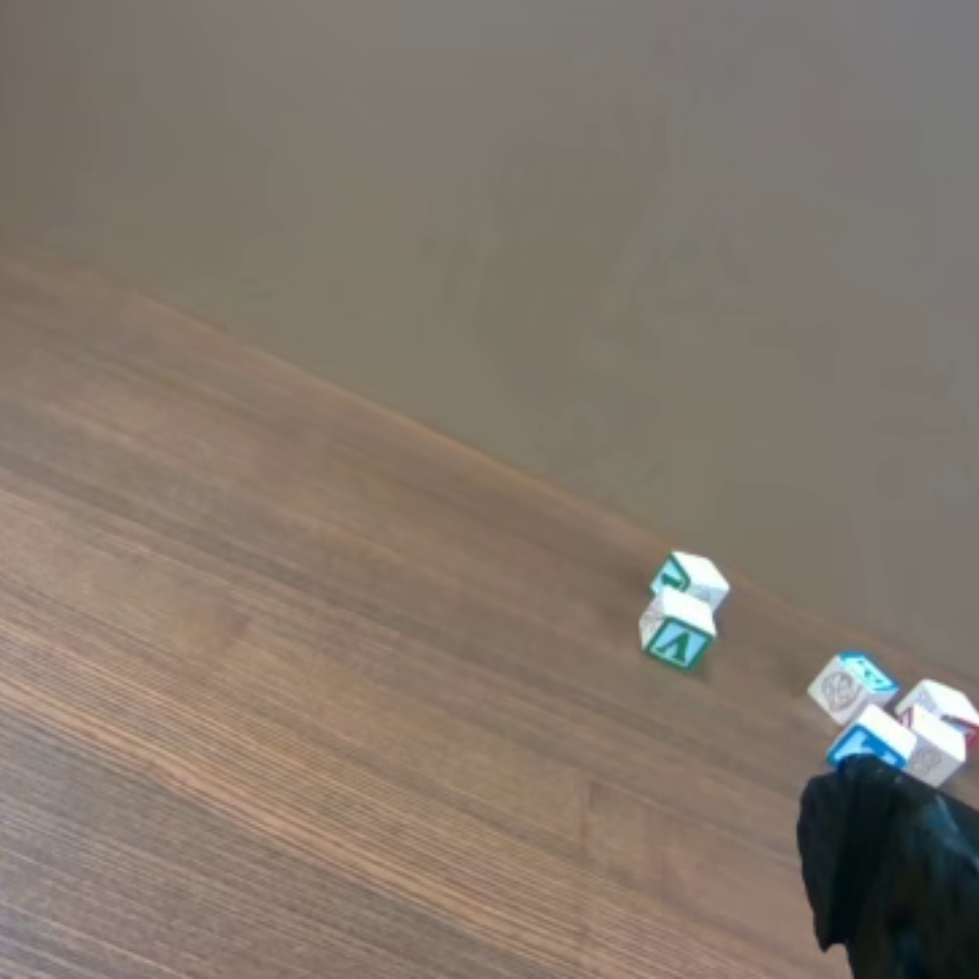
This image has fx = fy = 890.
Q1. For a vector drawn from the cream cube near column 681, row 615 to the pale cube near column 874, row 735 in image coordinates, does its horizontal component point right or left?
A1. Right

Q2. Are both of these false from the camera's view: 'the pale cube near column 874, row 735 is right of the gripper' and 'the gripper is left of the pale cube near column 874, row 735'?
A2. No

Q3. Should the camera swing right or left to carry the cream cube near column 681, row 615 away from the centre of the view?
A3. Left

